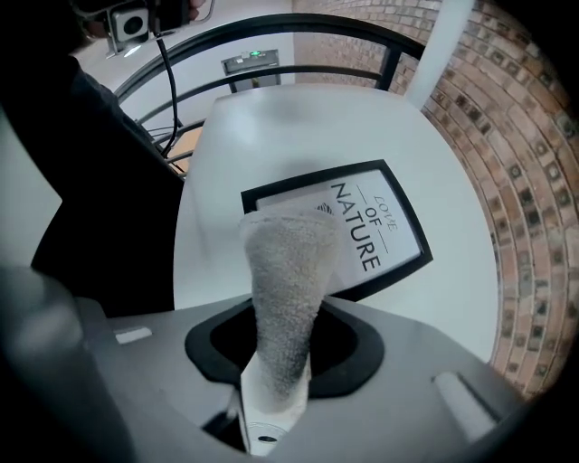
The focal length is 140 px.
Query: which one is more distant the spot at pixel 265,282 or the spot at pixel 371,143
Result: the spot at pixel 371,143
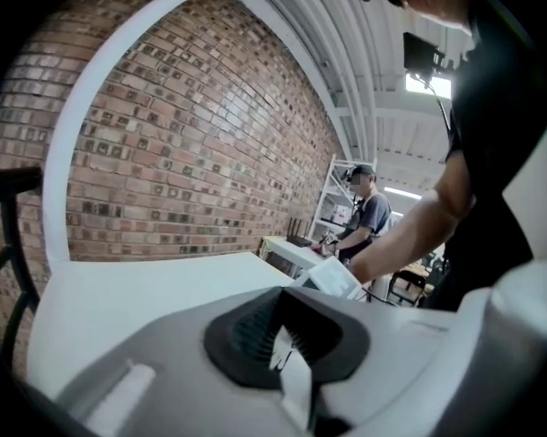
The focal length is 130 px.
Query: which one is more distant the spot at pixel 268,262 or the spot at pixel 296,236
Result: the spot at pixel 296,236
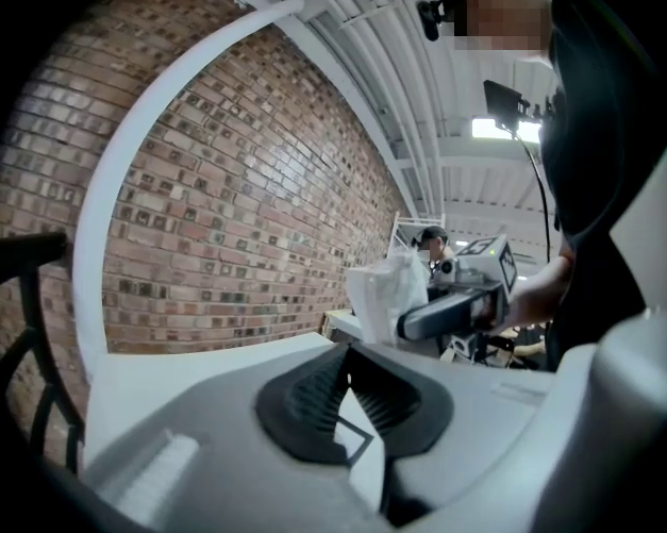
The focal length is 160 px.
Query: which one is more distant the spot at pixel 453,164 or the spot at pixel 293,169
Result: the spot at pixel 453,164
